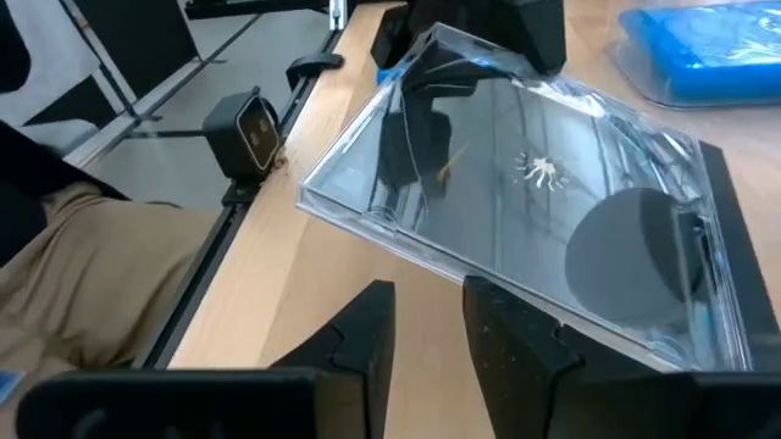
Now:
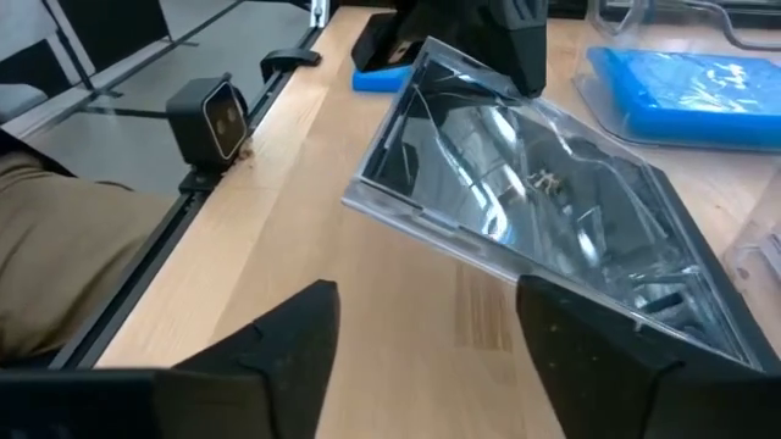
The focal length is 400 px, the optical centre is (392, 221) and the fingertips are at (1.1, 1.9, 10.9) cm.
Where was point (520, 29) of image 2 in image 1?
[530, 4]
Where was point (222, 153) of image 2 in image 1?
[258, 163]
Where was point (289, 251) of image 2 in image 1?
[331, 252]
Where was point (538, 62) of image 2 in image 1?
[555, 36]
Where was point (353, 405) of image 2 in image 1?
[407, 402]
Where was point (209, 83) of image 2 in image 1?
[240, 98]
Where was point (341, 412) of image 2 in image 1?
[395, 410]
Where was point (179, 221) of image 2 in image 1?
[226, 232]
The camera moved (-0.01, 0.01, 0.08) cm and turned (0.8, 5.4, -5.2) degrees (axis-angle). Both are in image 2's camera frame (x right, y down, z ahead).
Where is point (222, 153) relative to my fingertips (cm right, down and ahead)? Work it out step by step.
In image 1: (258, 163)
Lens distortion: small
Without the rotation = (258, 163) rotated by (-0.8, -5.4, 5.2) degrees = (221, 153)
Disparity in x = 221 − 222 = -1 px, too small to triangulate
Estimated depth ≈ 26.9 cm
Right of the camera = (x − centre x) × depth / focal length = (222 − 392) × 26.9 / 400 = -11.4 cm
Down from the camera = (y − centre y) × depth / focal length = (153 − 221) × 26.9 / 400 = -4.6 cm
Offset = (right, down, depth) − fingertips = (-11.4, -4.6, 26.9) − (1.1, 1.9, 10.9) = (-12.5, -6.5, 16.0) cm
Between the fingers? no
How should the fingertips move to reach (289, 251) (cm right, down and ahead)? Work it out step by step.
In image 1: (331, 252)
Lens distortion: small
Without the rotation = (331, 252) rotated by (-0.8, -5.4, 5.2) degrees = (289, 251)
Disparity in x = 289 − 289 = 0 px, too small to triangulate
Estimated depth ≈ 23.0 cm
Right of the camera = (x − centre x) × depth / focal length = (289 − 392) × 23.0 / 400 = -5.9 cm
Down from the camera = (y − centre y) × depth / focal length = (251 − 221) × 23.0 / 400 = 1.7 cm
Offset = (right, down, depth) − fingertips = (-5.9, 1.7, 23.0) − (1.1, 1.9, 10.9) = (-7.0, -0.2, 12.1) cm
Between the fingers? no
